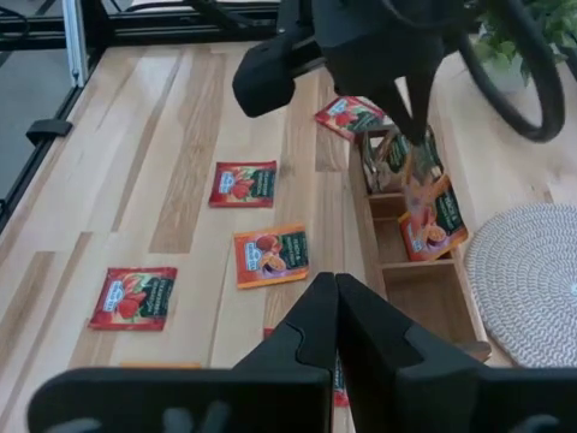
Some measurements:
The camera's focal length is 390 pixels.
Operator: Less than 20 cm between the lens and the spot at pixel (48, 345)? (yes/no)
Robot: No
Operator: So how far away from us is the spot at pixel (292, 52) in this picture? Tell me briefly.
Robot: I'd estimate 24.0 cm.
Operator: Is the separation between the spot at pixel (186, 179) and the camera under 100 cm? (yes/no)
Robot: Yes
